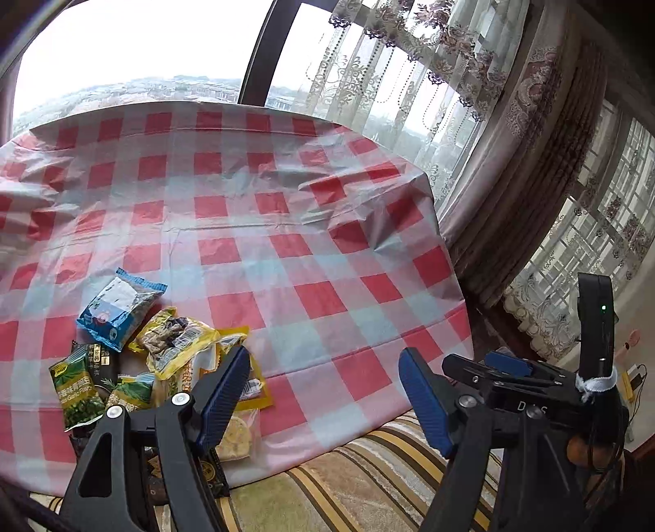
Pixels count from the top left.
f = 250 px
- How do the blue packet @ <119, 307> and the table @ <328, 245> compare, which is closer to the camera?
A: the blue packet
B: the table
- A
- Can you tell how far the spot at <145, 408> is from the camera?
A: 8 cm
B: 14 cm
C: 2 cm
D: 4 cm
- B
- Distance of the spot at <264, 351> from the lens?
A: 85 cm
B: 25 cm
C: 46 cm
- B
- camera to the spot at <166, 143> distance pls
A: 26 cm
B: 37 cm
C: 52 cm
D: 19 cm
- B
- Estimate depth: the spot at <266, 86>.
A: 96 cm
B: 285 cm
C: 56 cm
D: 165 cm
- C
